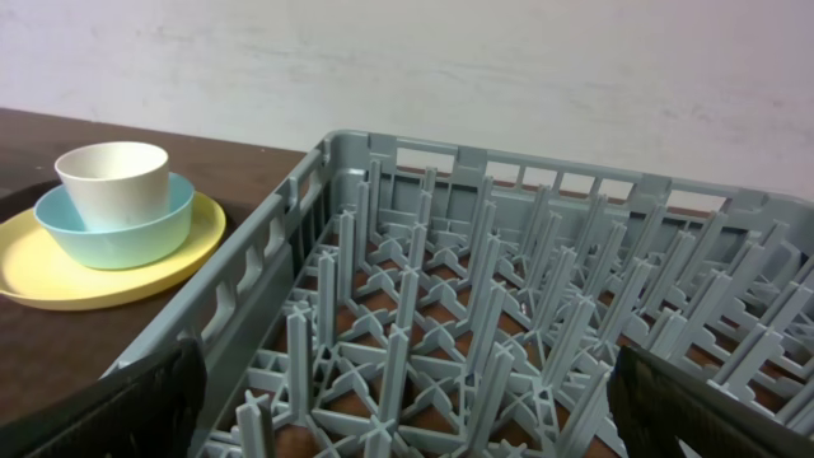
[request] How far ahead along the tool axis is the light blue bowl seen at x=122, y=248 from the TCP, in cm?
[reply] approximately 22.3 cm
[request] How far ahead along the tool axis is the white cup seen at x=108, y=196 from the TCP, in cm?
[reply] approximately 22.3 cm
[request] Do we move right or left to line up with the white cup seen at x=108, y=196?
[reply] left
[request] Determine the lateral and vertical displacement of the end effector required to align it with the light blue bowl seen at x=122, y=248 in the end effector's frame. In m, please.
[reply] left 0.230 m and down 0.083 m
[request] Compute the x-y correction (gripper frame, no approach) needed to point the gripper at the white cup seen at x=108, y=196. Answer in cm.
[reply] left 22.8 cm and down 3.8 cm
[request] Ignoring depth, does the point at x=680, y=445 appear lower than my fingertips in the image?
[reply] yes
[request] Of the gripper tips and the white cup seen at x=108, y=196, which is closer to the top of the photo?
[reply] the white cup seen at x=108, y=196
